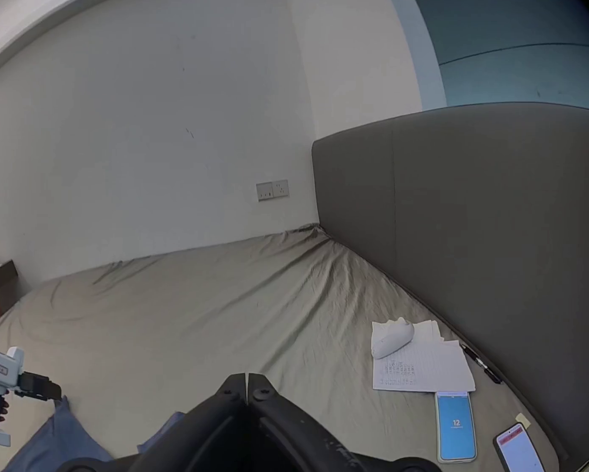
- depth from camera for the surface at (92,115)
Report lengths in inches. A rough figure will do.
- Approximately 37 in.
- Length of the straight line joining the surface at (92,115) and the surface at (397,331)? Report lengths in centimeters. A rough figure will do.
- About 172 cm.
